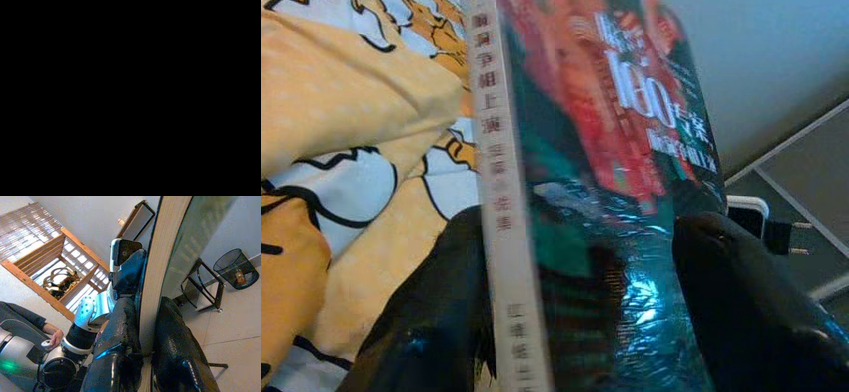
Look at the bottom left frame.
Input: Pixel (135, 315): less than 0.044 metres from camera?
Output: No.
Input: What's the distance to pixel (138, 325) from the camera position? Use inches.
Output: 2.7 inches.
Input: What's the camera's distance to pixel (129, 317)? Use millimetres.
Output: 71 millimetres.
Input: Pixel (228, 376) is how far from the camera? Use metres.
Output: 0.849 metres.
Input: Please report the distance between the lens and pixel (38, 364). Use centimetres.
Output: 31.6 centimetres.
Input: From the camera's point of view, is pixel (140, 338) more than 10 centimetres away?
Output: No.
